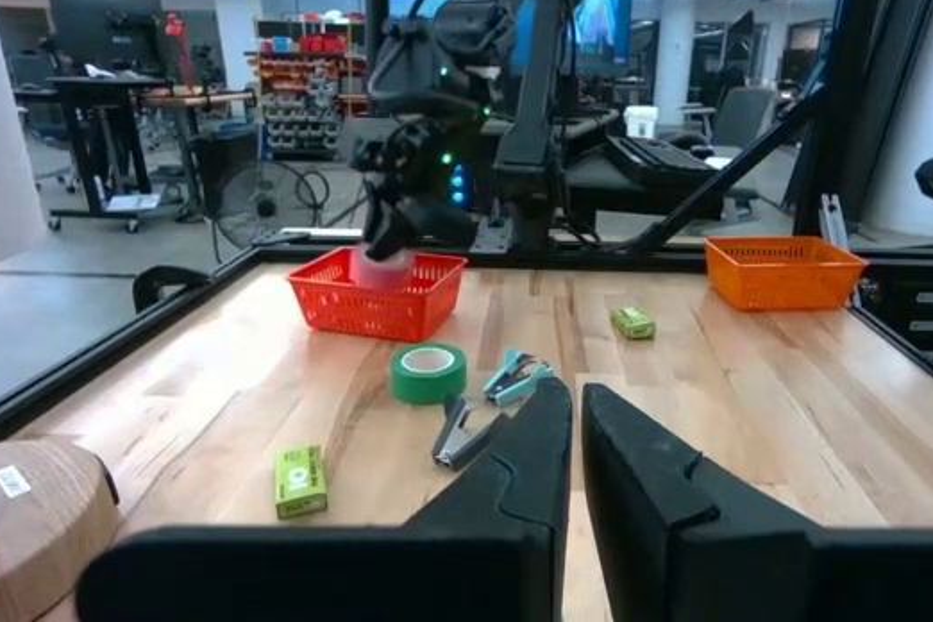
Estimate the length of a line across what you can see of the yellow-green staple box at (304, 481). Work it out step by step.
Actual span ≈ 2.8 cm
Opposite edges: (276, 481), (324, 481)
Apparent span = 324 − 276 = 48 px
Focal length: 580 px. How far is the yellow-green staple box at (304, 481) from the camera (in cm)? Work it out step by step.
Distance = focal length × actual span ÷ apparent span = 580 × 2.8 ÷ 48 = 33.8 cm
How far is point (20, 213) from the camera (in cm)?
24.3
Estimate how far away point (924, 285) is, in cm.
76.5
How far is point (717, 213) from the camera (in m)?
0.794
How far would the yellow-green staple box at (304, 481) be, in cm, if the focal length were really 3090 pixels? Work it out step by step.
Distance = focal length × actual span ÷ apparent span = 3090 × 2.8 ÷ 48 = 180.2 cm
